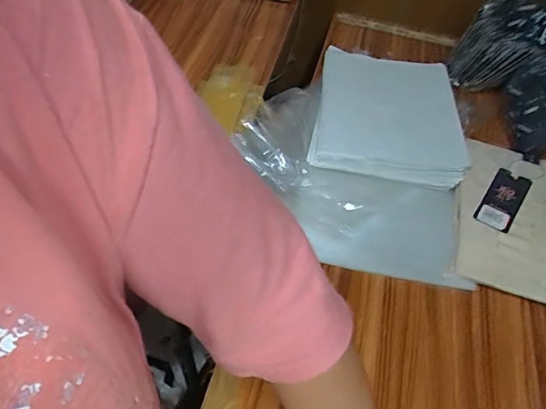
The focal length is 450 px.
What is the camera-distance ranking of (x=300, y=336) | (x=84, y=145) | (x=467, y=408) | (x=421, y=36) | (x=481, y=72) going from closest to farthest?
(x=84, y=145) → (x=300, y=336) → (x=467, y=408) → (x=481, y=72) → (x=421, y=36)

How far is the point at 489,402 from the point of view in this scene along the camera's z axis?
0.537 metres

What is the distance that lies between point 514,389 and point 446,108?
433mm

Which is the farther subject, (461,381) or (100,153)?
(461,381)

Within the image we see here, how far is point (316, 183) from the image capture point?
24.19 inches

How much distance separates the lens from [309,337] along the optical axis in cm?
27.2

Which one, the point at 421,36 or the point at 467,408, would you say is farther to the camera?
the point at 421,36

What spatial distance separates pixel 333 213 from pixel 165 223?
0.399 meters

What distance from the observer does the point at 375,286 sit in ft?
1.790

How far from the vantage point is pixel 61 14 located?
0.465 ft

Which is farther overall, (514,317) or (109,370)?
(514,317)

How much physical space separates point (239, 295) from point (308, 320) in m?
0.053

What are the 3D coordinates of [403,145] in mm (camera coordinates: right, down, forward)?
(194, -87, 664)

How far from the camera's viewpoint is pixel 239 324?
25.4 cm

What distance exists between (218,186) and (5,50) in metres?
0.101

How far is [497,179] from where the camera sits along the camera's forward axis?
62.8 cm

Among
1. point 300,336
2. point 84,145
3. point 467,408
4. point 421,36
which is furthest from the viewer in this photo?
point 421,36

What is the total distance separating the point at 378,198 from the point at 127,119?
48.5 centimetres

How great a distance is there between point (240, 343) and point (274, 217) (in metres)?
0.081

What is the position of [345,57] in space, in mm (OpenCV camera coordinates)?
(127, -257, 783)

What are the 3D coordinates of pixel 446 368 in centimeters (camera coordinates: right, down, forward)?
(21.0, 19.9, 54.2)

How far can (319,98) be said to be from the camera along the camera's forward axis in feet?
2.292

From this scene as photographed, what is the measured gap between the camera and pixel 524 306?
53.8 centimetres
